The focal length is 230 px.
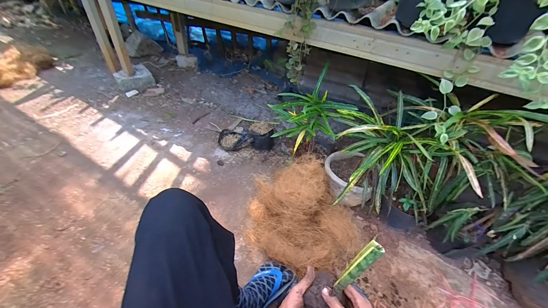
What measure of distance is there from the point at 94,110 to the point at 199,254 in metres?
1.419

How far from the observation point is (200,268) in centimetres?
37.5

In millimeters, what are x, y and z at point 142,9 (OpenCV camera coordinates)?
(-1218, -1343, 2170)

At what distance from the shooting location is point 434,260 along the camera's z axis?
808mm

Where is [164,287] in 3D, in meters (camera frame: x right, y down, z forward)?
(-0.159, 0.193, 0.339)

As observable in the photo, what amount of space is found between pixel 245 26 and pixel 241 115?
0.518 m

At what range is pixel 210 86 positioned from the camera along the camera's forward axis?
1.572 m

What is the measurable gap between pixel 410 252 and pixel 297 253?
0.423m

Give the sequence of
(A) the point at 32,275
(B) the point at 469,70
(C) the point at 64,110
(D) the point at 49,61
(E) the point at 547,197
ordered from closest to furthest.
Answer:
(E) the point at 547,197 → (B) the point at 469,70 → (A) the point at 32,275 → (C) the point at 64,110 → (D) the point at 49,61

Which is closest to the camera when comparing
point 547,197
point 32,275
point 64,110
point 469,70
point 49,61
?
point 547,197

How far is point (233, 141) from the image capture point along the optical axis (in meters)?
1.160

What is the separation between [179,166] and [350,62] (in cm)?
128.5

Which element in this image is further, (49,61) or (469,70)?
(49,61)

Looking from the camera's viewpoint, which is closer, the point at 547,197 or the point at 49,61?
the point at 547,197

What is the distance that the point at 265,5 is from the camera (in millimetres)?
816

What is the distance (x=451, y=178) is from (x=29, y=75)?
246.0 centimetres

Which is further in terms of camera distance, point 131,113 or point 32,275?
point 131,113

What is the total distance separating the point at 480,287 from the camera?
746 millimetres

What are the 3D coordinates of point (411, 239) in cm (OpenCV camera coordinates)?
(50.4, 31.4, 85.9)

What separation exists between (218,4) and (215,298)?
3.332 feet

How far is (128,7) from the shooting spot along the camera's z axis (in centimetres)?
223.9

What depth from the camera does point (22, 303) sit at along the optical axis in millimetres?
666

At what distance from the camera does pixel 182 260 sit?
0.356 metres
